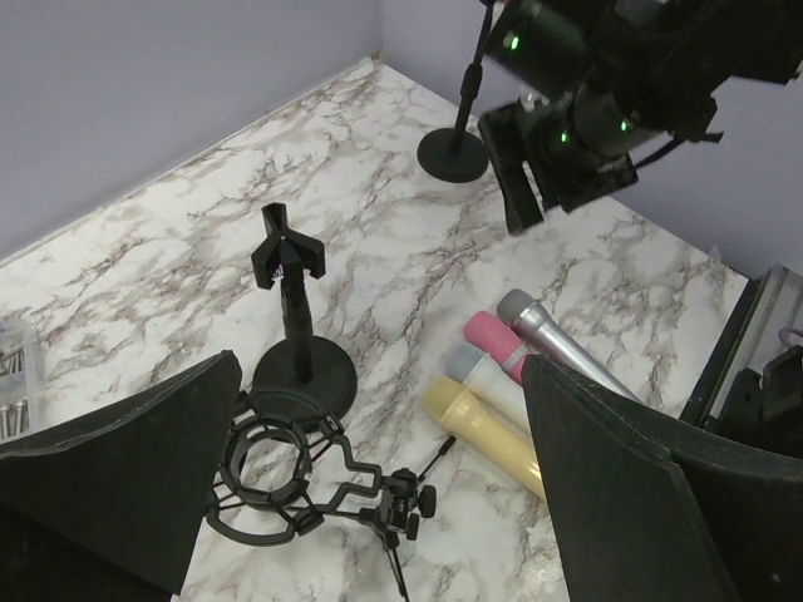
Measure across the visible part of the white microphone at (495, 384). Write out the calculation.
Real size ≈ 3.6 cm
Edges: (484, 400), (504, 373)
Size in the image = √((504 − 484)² + (400 − 373)²) = 34 px
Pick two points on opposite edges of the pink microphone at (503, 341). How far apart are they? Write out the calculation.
Real size ≈ 3.6 cm
Edges: (491, 356), (512, 331)
Size in the image = √((512 − 491)² + (356 − 331)²) = 33 px
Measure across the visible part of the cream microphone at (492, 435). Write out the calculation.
Real size ≈ 3.5 cm
Edges: (479, 452), (502, 425)
Size in the image = √((502 − 479)² + (452 − 425)²) = 35 px
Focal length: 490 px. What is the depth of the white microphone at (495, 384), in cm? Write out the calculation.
Depth = focal length × real size / size in the image = 490 × 3.6 / 34 = 51.9 cm
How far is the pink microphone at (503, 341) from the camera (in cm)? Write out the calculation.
Depth = focal length × real size / size in the image = 490 × 3.6 / 33 = 53.5 cm
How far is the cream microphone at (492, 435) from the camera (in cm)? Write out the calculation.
Depth = focal length × real size / size in the image = 490 × 3.5 / 35 = 49.0 cm
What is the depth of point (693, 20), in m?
0.241
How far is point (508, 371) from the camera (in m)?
0.535
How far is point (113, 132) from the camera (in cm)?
59.4
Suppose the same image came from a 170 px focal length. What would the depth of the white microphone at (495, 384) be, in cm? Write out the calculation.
Depth = focal length × real size / size in the image = 170 × 3.6 / 34 = 18.0 cm
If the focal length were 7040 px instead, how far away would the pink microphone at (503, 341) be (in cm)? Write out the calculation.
Depth = focal length × real size / size in the image = 7040 × 3.6 / 33 = 768.0 cm
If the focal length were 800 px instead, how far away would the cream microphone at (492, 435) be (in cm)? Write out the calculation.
Depth = focal length × real size / size in the image = 800 × 3.5 / 35 = 80.0 cm
